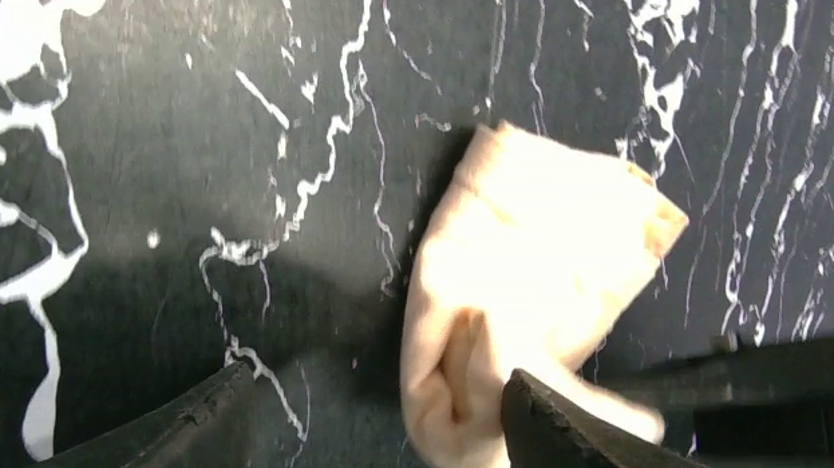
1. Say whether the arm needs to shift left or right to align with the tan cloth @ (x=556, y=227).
right
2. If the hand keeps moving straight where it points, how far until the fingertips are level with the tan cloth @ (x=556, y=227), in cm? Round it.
5
